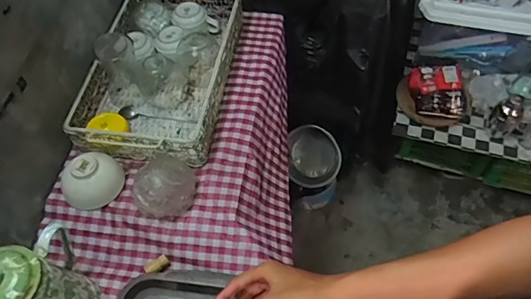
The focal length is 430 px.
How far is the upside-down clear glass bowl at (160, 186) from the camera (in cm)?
76.1
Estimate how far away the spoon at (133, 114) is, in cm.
88.0
